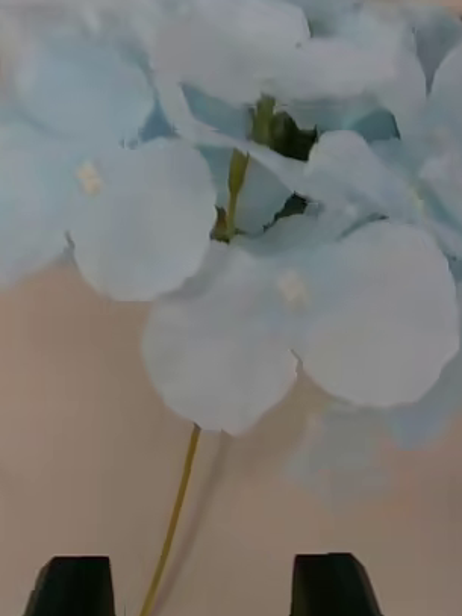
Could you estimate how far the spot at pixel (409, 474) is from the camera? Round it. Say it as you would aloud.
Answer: Twenty-two centimetres.
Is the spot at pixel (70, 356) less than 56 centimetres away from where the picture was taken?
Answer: Yes.
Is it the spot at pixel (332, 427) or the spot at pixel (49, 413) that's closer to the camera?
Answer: The spot at pixel (332, 427).
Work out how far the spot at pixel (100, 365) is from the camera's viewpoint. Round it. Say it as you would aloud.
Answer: Twenty-four centimetres.
